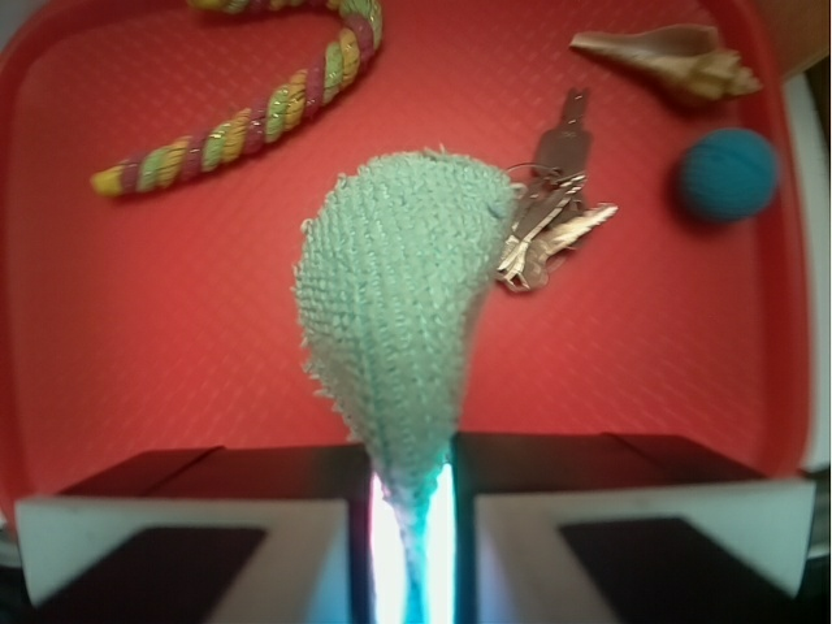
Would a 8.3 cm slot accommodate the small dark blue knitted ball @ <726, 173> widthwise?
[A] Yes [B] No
A

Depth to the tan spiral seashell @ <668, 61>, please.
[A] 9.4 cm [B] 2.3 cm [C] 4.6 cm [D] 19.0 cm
D

